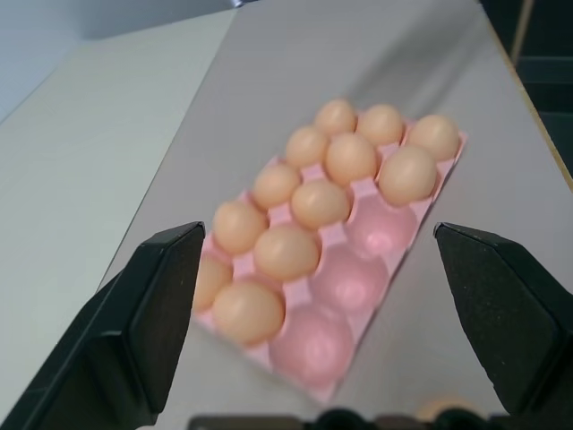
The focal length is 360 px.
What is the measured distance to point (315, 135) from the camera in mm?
288

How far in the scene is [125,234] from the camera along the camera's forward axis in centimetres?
32.8

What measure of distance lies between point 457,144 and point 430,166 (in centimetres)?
4.8

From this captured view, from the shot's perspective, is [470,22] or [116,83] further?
[116,83]

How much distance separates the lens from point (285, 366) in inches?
7.86

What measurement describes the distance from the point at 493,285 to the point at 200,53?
57.4cm

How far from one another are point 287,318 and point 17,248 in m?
0.307

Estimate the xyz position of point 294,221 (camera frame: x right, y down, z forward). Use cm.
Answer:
(0.5, 0.4, 24.6)

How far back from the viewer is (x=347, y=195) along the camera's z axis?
257 millimetres

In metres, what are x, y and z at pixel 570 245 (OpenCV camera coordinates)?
(0.180, 0.019, 0.221)

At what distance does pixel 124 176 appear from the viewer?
38.8 cm

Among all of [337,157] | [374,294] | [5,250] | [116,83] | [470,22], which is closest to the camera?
[374,294]

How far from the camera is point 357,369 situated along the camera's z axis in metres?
0.205

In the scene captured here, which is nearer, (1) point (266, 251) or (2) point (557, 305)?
(2) point (557, 305)

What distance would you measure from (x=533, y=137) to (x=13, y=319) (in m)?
0.459

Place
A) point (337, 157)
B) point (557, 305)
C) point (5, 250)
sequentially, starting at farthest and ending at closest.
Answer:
point (5, 250), point (337, 157), point (557, 305)

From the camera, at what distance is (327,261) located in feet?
0.754

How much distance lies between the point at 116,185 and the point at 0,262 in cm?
13.2

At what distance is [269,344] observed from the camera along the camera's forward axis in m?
0.204

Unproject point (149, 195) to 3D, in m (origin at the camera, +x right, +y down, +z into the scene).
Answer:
(-0.139, -0.021, 0.358)

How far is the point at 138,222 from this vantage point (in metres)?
0.335

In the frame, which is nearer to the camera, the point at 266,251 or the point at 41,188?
the point at 266,251

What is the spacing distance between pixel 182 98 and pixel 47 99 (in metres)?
0.290
